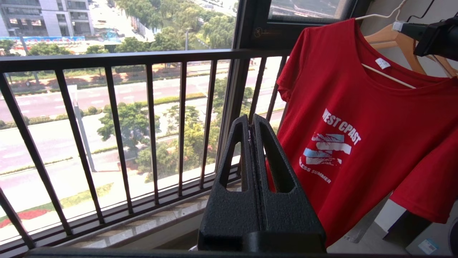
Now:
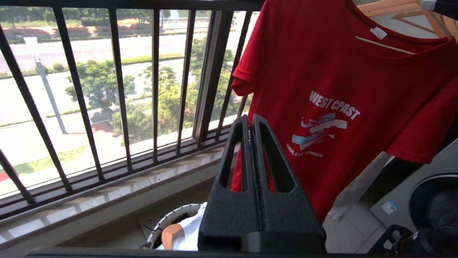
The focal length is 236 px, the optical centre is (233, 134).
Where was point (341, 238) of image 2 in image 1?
out of view
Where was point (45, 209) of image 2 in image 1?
[80, 241]
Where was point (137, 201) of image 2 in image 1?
[162, 235]
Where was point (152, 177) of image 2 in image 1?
[177, 211]
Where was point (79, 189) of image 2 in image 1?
[111, 222]
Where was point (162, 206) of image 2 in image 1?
[186, 241]
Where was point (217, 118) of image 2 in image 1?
[238, 152]
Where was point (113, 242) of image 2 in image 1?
out of view
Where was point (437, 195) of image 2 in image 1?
out of view
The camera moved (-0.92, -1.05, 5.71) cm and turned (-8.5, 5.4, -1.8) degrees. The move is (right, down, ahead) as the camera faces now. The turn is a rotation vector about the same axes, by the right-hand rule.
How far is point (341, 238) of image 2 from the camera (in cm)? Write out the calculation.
Match in image 1: out of view, so can't triangulate
Estimated depth ≈ 143.2 cm
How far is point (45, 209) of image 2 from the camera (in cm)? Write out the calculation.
Match in image 1: (80, 241)
Lens distortion: small
Without the rotation = (80, 241) rotated by (8.5, -5.4, 1.8) degrees = (53, 202)
Disparity in x = 53 - 45 = 8 px, too small to triangulate
Estimated depth ≈ 94.4 cm
